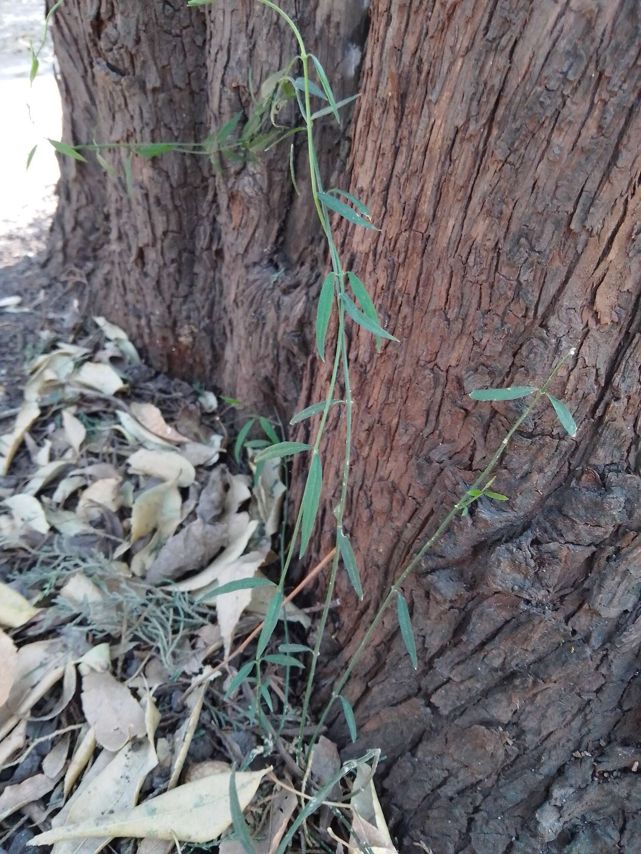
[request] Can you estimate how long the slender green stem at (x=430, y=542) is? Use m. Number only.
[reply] 0.226
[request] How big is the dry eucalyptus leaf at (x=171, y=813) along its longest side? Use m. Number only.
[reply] 0.127
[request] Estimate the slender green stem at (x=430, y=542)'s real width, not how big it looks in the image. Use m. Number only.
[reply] 0.003
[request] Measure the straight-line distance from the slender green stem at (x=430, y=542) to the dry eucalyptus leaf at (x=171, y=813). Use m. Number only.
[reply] 0.191
